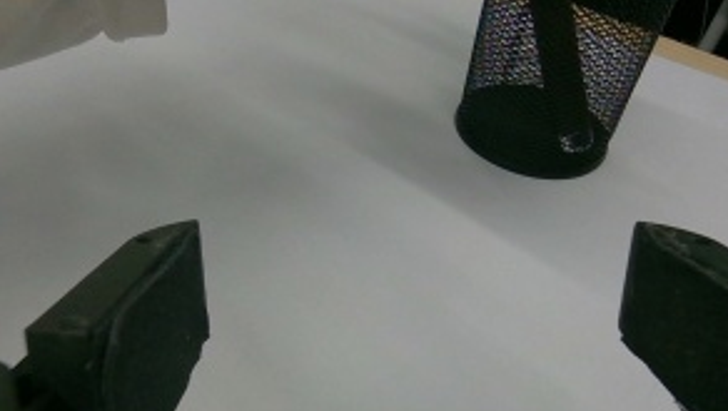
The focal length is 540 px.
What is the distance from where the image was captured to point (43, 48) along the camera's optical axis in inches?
8.26

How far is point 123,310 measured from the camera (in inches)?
2.59

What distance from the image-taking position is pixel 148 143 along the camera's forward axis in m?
0.266

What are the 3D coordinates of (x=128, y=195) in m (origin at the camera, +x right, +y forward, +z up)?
(-0.103, 0.238, 0.004)

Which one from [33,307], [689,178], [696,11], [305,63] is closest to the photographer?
[33,307]

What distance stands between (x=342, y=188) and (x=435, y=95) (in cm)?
10.3

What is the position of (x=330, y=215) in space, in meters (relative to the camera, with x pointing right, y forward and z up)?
(-0.015, 0.240, -0.004)

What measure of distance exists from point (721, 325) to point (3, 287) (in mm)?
220

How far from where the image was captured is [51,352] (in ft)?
0.199

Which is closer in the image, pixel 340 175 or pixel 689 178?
pixel 340 175

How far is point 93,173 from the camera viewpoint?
0.810ft

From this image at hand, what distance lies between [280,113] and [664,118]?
0.228 meters

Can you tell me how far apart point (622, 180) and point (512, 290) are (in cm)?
10.5

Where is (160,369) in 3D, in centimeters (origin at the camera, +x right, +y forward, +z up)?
(-2.9, 7.7, -2.3)

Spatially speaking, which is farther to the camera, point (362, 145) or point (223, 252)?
point (362, 145)

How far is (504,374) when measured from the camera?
0.188 meters

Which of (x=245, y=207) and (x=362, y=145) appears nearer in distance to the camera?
(x=245, y=207)

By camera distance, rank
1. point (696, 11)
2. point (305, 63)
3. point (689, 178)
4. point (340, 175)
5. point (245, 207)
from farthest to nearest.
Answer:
point (696, 11) → point (305, 63) → point (689, 178) → point (340, 175) → point (245, 207)

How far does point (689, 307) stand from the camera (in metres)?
0.077

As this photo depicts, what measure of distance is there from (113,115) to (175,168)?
0.056 meters

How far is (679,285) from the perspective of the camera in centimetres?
7.9

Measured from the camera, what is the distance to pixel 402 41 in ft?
1.217

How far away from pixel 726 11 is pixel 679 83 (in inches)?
51.33
